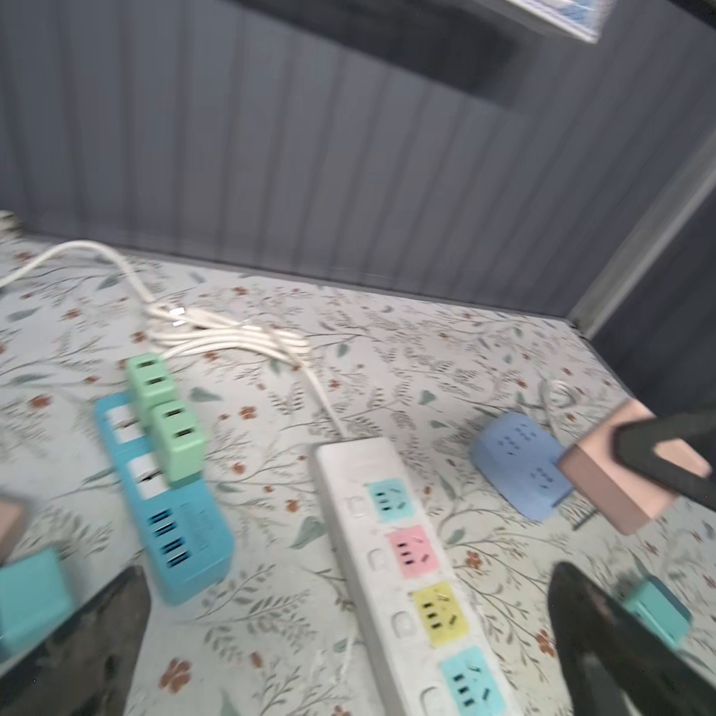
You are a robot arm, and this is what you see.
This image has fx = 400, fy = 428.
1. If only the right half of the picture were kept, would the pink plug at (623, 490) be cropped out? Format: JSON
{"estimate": "no"}
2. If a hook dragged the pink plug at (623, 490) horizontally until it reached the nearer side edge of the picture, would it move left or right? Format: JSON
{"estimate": "right"}
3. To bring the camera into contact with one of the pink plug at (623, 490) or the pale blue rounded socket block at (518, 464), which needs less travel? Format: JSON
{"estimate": "the pink plug"}
